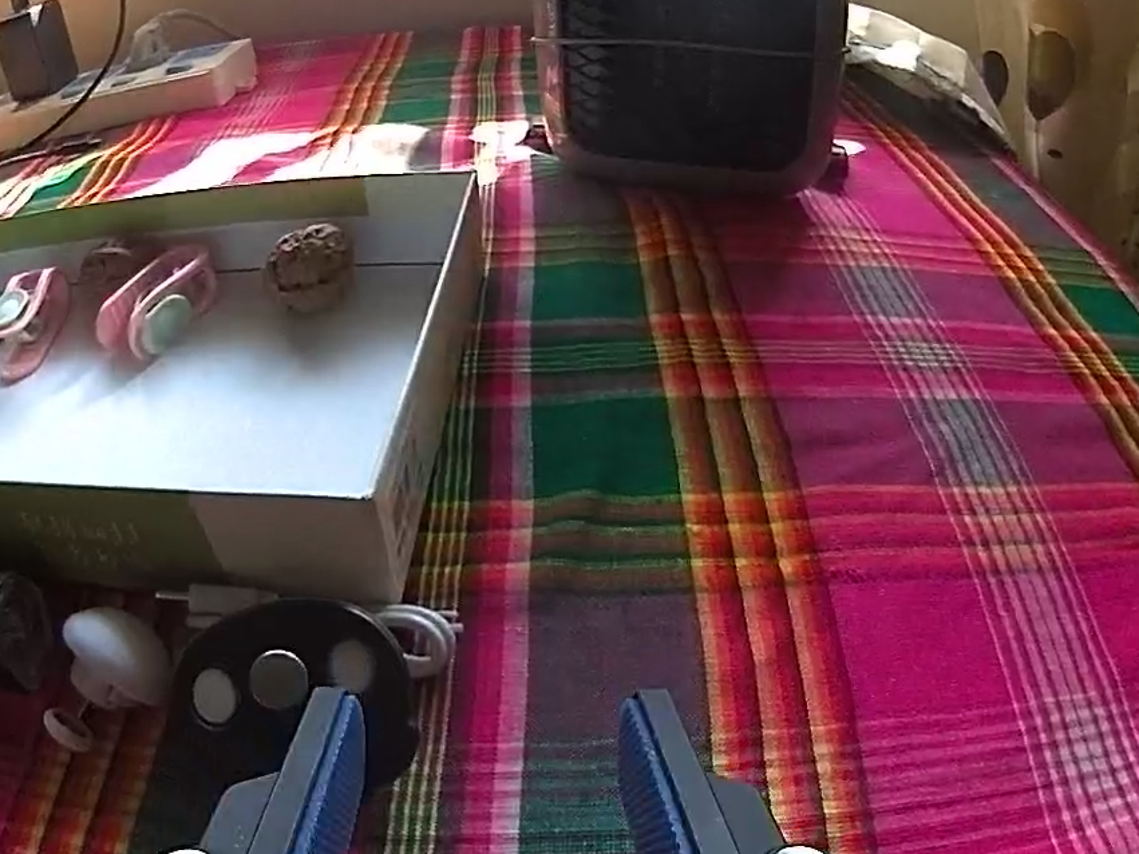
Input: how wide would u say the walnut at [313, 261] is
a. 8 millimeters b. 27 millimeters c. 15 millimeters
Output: b
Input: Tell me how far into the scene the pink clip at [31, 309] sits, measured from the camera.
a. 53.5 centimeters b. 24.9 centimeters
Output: b
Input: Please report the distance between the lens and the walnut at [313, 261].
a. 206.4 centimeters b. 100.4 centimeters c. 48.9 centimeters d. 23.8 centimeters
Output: d
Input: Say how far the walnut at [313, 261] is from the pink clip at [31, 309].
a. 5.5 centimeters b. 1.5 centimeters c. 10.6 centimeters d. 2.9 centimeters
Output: c
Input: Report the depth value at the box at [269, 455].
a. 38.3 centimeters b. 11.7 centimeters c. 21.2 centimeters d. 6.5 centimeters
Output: c
